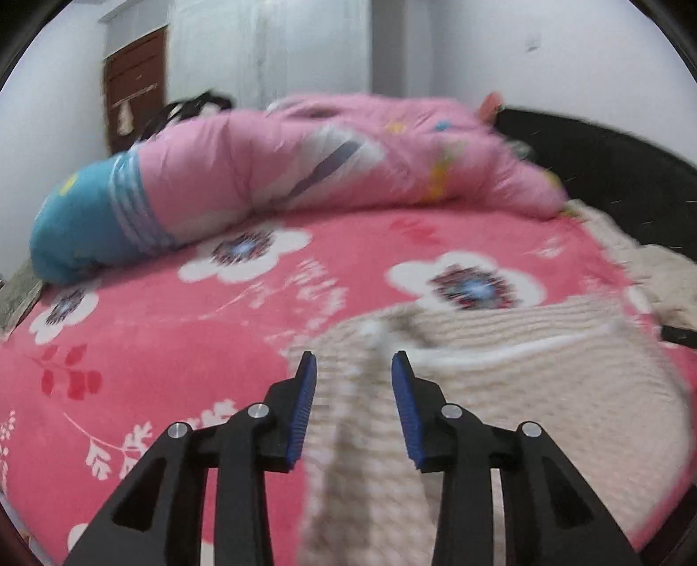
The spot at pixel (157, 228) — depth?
Somewhere near 43.2cm.
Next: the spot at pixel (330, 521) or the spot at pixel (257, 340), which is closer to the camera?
The spot at pixel (330, 521) is nearer the lens.
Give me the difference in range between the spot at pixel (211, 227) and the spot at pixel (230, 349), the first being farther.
by 25.9cm
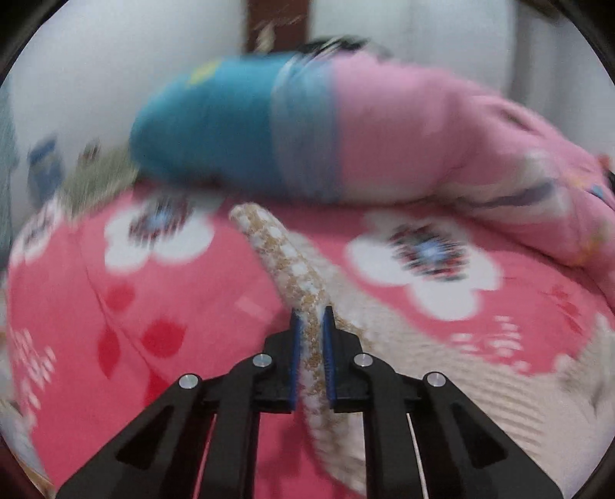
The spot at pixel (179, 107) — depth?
Somewhere near 28.0cm.
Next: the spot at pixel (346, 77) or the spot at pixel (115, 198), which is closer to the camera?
The spot at pixel (346, 77) is nearer the lens.
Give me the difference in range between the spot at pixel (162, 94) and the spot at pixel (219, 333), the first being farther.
by 7.6cm
